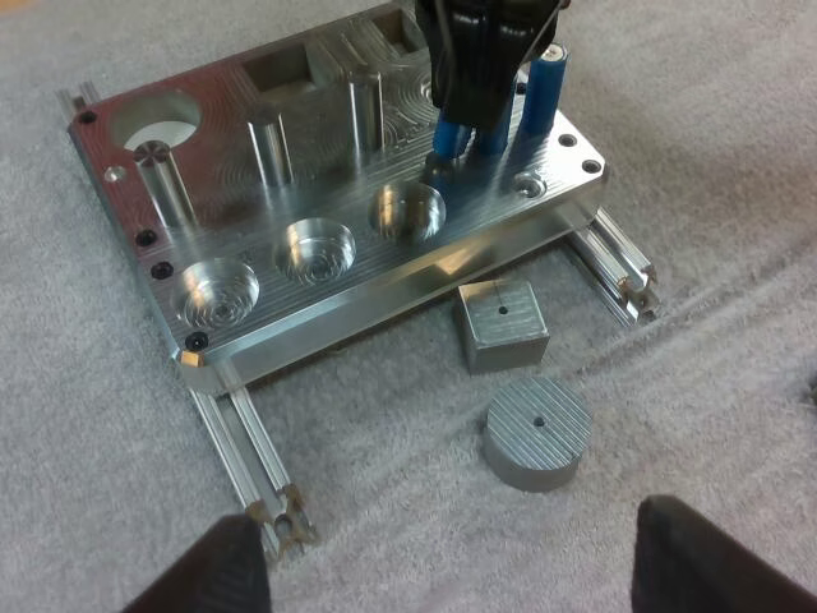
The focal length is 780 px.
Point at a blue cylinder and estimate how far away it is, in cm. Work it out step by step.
Position in the image: (545, 79)
Edges: (533, 135), (553, 44)
Span in the image = sqrt((553 - 533)^2 + (135 - 44)^2) = 93 px
Actual span ≈ 4.9 cm
Distance = focal length * actual span / span in the image = 780 * 4.9 / 93 = 41.1 cm
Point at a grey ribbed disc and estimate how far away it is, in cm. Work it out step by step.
Position in the image: (538, 433)
Edges: (527, 490), (546, 378)
Span in the image = sqrt((546 - 527)^2 + (490 - 378)^2) = 114 px
Actual span ≈ 5.4 cm
Distance = focal length * actual span / span in the image = 780 * 5.4 / 114 = 36.9 cm
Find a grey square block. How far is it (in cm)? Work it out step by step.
Position in the image: (498, 316)
Edges: (494, 281), (508, 368)
Span in the image = sqrt((508 - 494)^2 + (368 - 281)^2) = 88 px
Actual span ≈ 4.6 cm
Distance = focal length * actual span / span in the image = 780 * 4.6 / 88 = 40.8 cm
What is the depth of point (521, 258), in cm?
45.2
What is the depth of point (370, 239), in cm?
38.8
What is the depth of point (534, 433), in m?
0.36
